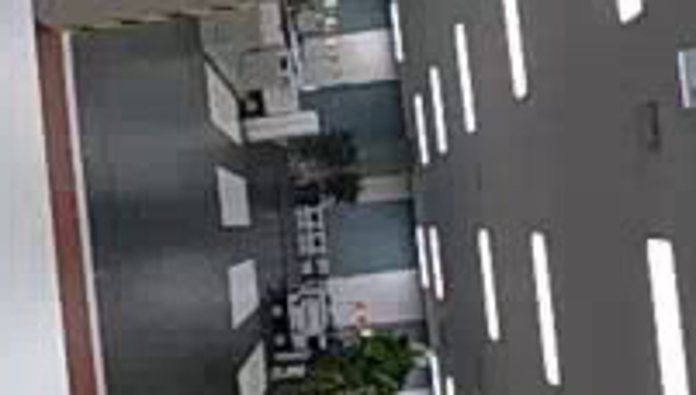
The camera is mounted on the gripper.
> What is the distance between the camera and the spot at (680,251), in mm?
3923
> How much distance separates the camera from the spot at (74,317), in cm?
279.7
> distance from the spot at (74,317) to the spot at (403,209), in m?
6.741
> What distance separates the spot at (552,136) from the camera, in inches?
233.0
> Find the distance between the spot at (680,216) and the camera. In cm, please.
388.8
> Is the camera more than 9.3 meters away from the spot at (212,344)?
No
